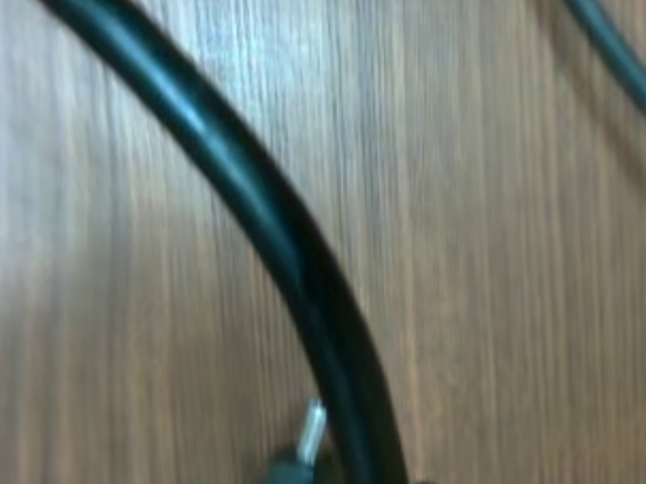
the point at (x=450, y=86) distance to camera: 136 mm
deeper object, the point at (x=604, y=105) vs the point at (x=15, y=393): the point at (x=604, y=105)
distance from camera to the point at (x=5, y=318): 122 mm
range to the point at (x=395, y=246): 135 mm
